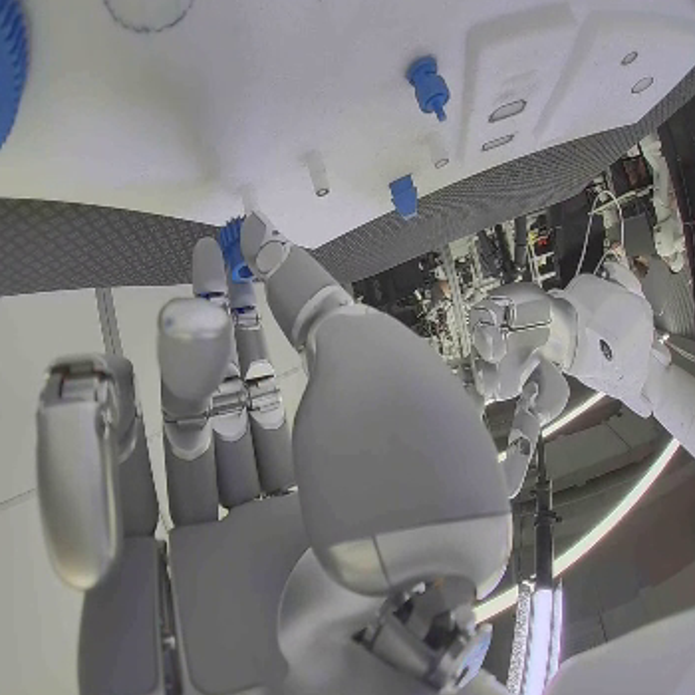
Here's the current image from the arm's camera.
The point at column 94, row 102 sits 2 inches from the camera.
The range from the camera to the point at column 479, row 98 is 4 inches.
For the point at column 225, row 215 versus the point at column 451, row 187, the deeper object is the point at column 451, row 187.
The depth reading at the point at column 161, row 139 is 3 inches.
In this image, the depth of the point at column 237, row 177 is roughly 5 inches.
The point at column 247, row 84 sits 3 inches from the camera.
